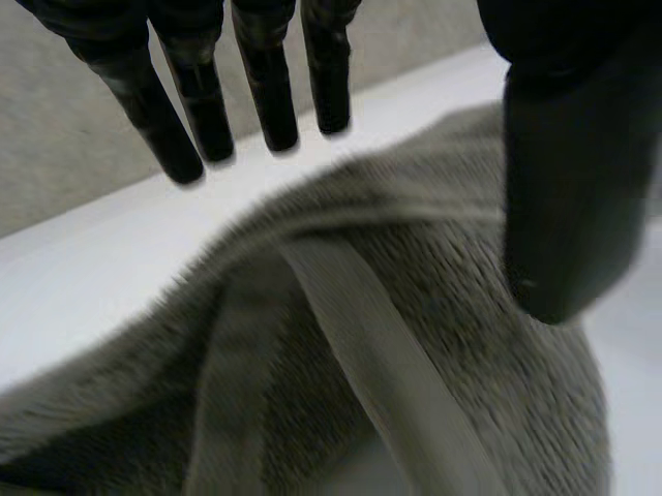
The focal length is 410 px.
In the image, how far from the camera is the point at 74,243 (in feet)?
1.762

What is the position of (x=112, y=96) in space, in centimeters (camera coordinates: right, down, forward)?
(-33.9, -23.9, 62.1)

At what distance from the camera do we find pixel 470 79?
0.752 metres

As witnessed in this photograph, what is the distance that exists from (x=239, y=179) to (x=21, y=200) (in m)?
0.330

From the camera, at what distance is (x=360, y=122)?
693mm

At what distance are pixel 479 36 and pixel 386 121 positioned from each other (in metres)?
0.468

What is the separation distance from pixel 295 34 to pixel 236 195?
1.171 feet

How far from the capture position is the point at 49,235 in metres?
0.574

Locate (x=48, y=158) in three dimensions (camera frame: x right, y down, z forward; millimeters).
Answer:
(-428, -140, 606)

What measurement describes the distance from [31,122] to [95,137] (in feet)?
0.267

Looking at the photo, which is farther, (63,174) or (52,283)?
(63,174)

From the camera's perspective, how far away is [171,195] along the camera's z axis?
23.89 inches

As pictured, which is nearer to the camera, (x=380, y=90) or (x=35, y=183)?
(x=35, y=183)

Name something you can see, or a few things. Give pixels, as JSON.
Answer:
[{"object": "towel", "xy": [393, 342]}]

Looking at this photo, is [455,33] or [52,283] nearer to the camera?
[52,283]

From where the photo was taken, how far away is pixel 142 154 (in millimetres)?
667

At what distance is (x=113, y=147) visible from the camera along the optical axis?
64.3cm

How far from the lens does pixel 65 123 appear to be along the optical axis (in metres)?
0.602
